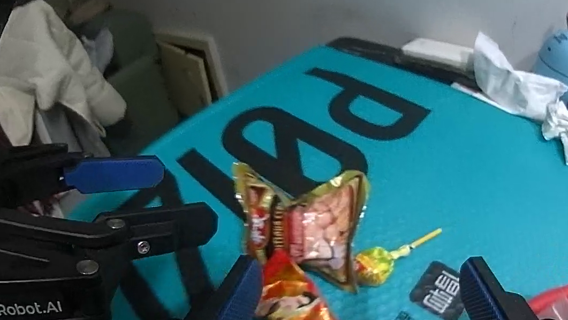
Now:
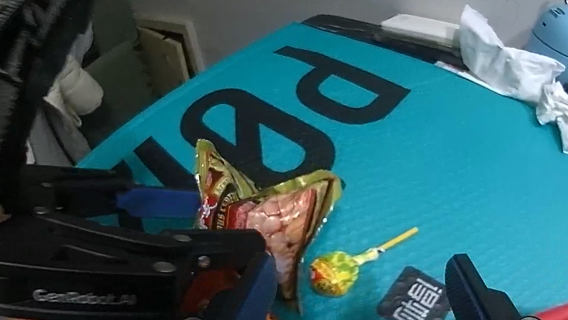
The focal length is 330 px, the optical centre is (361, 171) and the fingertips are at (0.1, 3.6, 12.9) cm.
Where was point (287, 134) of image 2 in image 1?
[323, 149]
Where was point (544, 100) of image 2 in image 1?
[549, 118]
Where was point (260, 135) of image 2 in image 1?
[299, 149]
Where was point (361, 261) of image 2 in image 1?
[396, 256]
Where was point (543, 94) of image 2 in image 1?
[548, 113]
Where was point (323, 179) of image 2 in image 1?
[354, 176]
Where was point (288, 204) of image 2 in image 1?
[333, 200]
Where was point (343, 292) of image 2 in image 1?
[382, 282]
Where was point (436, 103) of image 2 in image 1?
[453, 121]
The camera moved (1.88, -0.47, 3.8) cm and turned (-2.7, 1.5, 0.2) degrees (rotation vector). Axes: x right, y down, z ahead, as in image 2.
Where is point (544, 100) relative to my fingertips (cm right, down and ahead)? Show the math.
In image 1: (549, 118)
Lens distortion: too large to triangulate
Depth ≈ 27.3 cm
Right of the camera ≈ 17.3 cm
Down from the camera ≈ -6.8 cm
From the fingertips = (right, down, depth) − fingertips = (17.3, -6.8, 27.3) − (0.1, 3.6, 12.9) = (17.2, -10.4, 14.4) cm
Would the fingertips close on that exact spot? no
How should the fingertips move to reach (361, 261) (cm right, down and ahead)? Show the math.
In image 1: (396, 256)
Lens distortion: small
Corrected for the turn = (396, 256) rotated by (2.7, -1.5, -0.2) degrees = (387, 239)
Disparity in x = 387 − 361 = 26 px
Pixels from centre = 387 − 361 = 26 px
Depth = (focal length × move right − pixels from centre × move ahead) / disparity = (330 × 1.88 − 26 × 3.8) / 26 = (620.4 − 98.8) / 26 = 521.6 / 26 = 20.1 cm
Right of the camera = (x − centre x) × depth / focal length = (361 − 361) × 20.1 / 330 = 0.0 cm
Down from the camera = (y − centre y) × depth / focal length = (261 − 171) × 20.1 / 330 = 5.5 cm
From the fingertips = (right, down, depth) − fingertips = (0.0, 5.5, 20.1) − (0.1, 3.6, 12.9) = (-0.1, 1.9, 7.2) cm
Would the fingertips close on that exact spot? no
